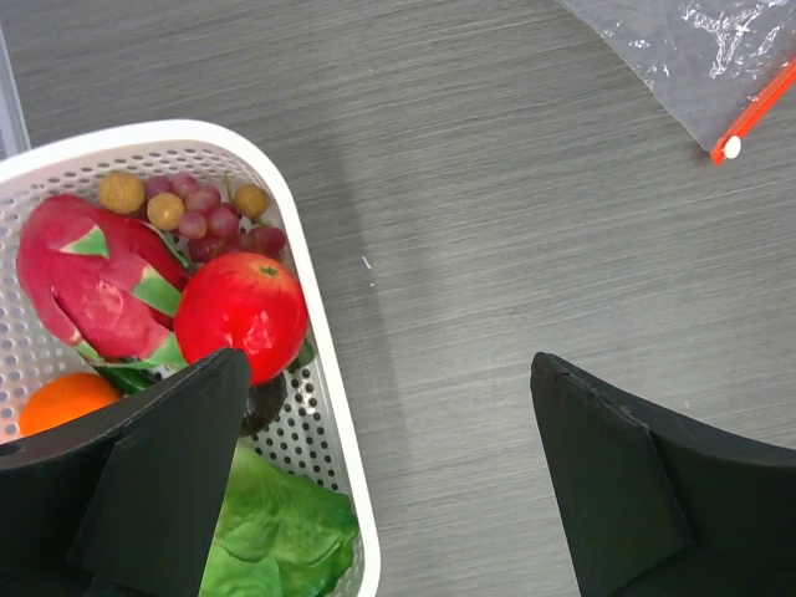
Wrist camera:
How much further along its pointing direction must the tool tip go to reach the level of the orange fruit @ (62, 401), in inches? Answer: 2.9 in
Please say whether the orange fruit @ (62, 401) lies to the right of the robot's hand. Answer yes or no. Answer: No
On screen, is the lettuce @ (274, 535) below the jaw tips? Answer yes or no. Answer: Yes
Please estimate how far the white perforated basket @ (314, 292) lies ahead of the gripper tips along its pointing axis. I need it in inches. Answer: 4.3 in
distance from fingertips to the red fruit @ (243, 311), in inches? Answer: 6.0 in
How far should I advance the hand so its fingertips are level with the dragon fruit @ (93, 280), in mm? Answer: 116 mm
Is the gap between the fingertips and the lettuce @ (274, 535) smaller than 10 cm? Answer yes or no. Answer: No
